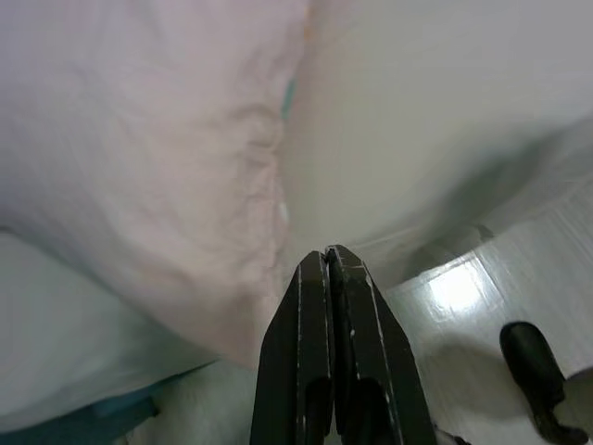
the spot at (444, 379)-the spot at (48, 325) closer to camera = The spot at (48, 325).
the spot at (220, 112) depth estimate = 21.5 cm.
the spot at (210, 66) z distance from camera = 21.3 cm.
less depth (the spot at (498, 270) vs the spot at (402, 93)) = The spot at (402, 93).
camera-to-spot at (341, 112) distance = 30.4 cm.
